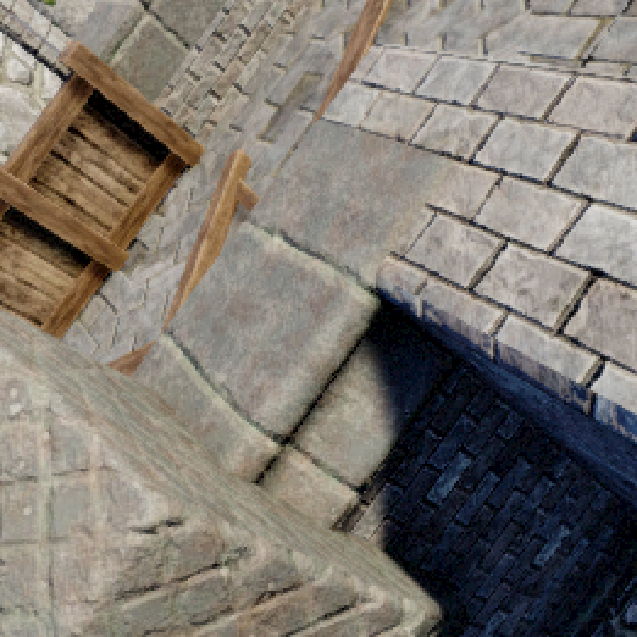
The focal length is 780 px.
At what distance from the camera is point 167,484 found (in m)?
2.15

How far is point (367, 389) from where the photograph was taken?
2.89 metres

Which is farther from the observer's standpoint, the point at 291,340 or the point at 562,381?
the point at 291,340

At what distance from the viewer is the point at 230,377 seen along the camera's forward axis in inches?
117

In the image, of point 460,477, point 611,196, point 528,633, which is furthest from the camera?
point 528,633

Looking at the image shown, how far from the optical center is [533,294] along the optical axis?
2.21 metres

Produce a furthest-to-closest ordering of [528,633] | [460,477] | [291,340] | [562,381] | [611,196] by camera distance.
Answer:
[528,633]
[460,477]
[291,340]
[611,196]
[562,381]

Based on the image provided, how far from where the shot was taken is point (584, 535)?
3.91 metres

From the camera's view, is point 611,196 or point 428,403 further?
point 428,403

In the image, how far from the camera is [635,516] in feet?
13.5

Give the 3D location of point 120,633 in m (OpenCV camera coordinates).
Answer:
(-0.52, 0.85, 2.06)

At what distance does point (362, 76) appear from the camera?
3533 mm

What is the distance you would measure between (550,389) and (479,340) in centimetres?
31

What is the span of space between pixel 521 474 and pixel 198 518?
74.3 inches

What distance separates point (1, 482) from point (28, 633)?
0.43 meters

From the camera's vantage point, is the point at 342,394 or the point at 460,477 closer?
the point at 342,394

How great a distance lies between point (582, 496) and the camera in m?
3.78

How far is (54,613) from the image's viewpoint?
2036 millimetres

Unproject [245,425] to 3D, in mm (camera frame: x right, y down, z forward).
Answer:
(-245, 395, 2775)

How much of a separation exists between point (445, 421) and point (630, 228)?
4.20 ft

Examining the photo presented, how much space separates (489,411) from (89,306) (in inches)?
180

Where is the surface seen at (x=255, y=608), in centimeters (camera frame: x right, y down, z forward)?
(-18, 87, 226)

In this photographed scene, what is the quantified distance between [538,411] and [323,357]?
30.8 inches
